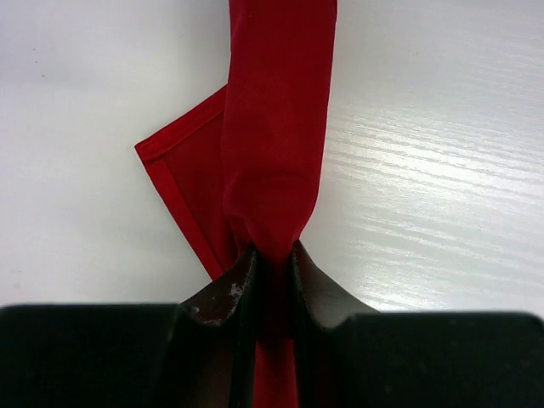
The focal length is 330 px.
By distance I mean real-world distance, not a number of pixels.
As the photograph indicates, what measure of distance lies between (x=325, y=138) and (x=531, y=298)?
11.2 centimetres

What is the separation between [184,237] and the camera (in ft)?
0.52

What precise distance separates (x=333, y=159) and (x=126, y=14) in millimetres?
118

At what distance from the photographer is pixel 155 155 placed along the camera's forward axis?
15.8 cm

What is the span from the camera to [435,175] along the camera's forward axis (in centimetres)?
14.5

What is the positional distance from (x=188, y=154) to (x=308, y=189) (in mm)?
58

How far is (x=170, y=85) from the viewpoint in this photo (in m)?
0.16

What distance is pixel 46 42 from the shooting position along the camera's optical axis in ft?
0.53

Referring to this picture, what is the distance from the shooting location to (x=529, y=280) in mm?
141

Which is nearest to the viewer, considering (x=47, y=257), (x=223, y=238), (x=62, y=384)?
(x=62, y=384)

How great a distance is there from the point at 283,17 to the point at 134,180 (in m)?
0.10

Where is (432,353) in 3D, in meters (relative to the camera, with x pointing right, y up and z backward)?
(0.015, -0.014, -0.032)

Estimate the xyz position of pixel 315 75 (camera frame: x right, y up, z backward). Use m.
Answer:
(0.016, 0.051, -0.130)

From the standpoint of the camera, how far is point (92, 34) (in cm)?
16.0

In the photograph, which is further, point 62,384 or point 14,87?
point 14,87

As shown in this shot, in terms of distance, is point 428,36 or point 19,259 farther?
point 19,259

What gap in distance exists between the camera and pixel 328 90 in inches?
5.35
